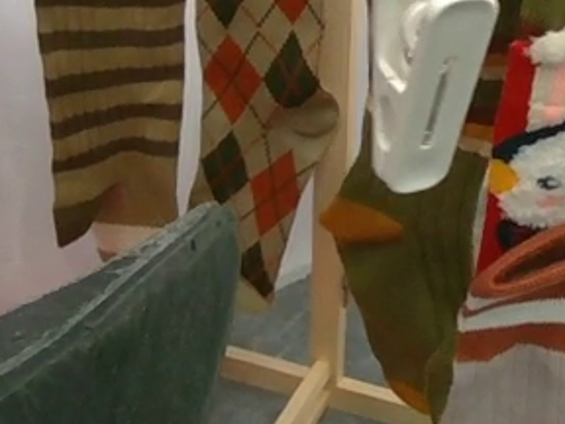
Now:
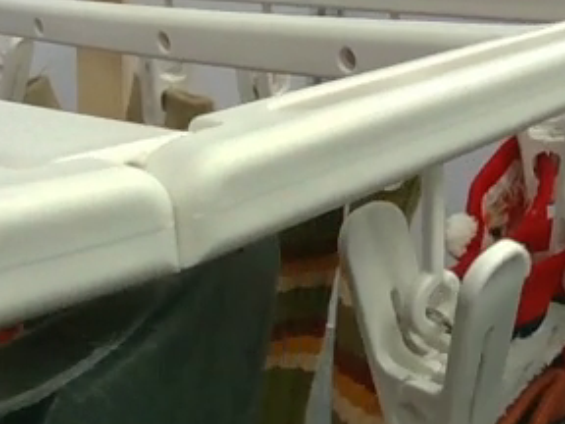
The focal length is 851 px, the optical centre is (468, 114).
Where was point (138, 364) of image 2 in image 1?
on the gripper
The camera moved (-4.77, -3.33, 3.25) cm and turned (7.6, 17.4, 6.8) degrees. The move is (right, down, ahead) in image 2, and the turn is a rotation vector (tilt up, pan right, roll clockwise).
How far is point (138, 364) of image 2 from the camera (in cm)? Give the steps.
In image 1: it moves with the camera, so can't triangulate
Estimated depth: about 8.6 cm
